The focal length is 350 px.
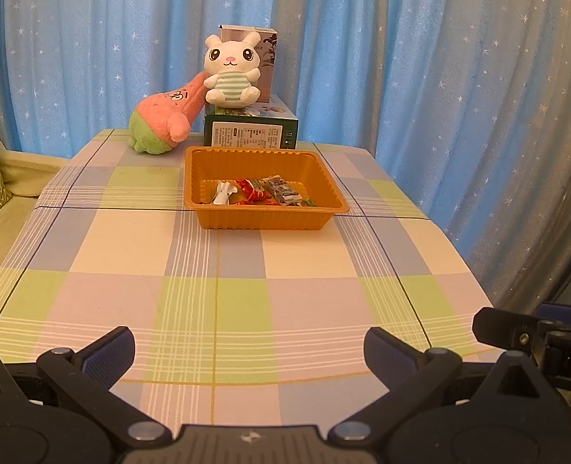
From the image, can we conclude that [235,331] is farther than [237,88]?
No

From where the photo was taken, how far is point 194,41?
37.54 inches

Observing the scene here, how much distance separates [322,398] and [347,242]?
313mm

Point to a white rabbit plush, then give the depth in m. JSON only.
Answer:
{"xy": [230, 70], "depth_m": 0.698}

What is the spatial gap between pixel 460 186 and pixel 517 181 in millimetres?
231

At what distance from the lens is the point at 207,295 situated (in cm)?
46.0

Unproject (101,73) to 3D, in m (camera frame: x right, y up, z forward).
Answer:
(-0.625, 0.563, 1.014)

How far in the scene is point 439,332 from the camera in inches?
18.29

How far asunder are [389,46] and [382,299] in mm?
778

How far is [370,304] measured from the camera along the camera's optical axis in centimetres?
49.6

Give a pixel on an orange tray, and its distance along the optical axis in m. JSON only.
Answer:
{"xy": [265, 220], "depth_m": 0.584}

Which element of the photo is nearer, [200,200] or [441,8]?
[200,200]

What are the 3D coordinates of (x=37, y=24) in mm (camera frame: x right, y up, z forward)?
(-907, 806, 906)

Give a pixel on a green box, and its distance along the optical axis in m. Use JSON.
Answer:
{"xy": [250, 132], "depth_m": 0.740}

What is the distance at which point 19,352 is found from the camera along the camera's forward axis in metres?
0.310

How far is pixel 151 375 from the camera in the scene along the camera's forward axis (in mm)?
342

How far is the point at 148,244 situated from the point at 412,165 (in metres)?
0.908

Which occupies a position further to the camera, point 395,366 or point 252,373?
point 252,373

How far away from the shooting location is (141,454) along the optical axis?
4.9 centimetres

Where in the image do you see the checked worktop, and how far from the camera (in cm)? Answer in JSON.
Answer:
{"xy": [212, 286], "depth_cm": 47.5}

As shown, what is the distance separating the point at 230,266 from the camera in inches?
20.24
